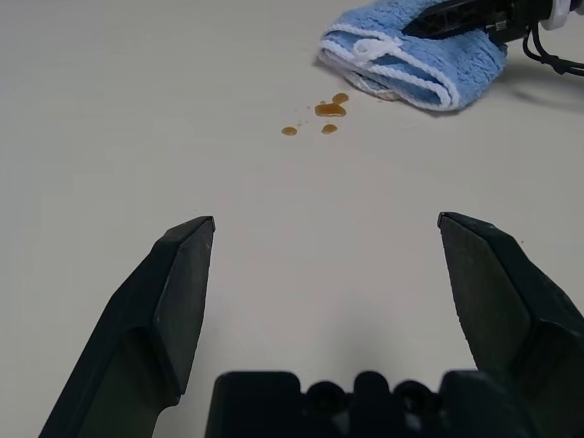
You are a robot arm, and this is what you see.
(1) Report the depth difference of point (489, 229) with respect to point (574, 340).
Solution: about 3.2 cm
(2) the camera and point (522, 298) less than 14 cm apart? True or false?
Solution: true
(3) What's the camera's distance to point (109, 333)?
Solution: about 7.7 cm
(4) Seen from the camera, which is farther off, point (158, 322) or point (462, 59)?
Solution: point (462, 59)
